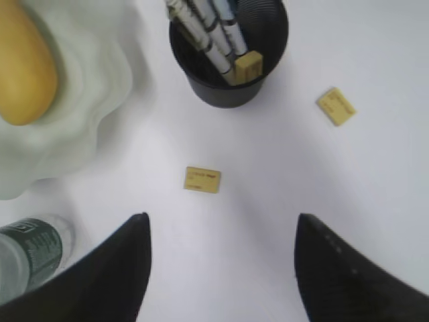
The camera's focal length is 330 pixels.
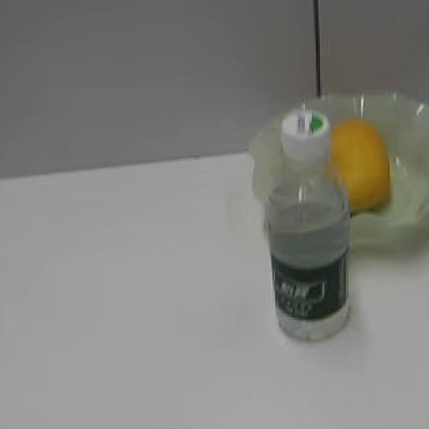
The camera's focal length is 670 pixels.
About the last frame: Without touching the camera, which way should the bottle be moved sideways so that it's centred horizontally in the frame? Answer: Left
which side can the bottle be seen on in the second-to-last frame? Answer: Left
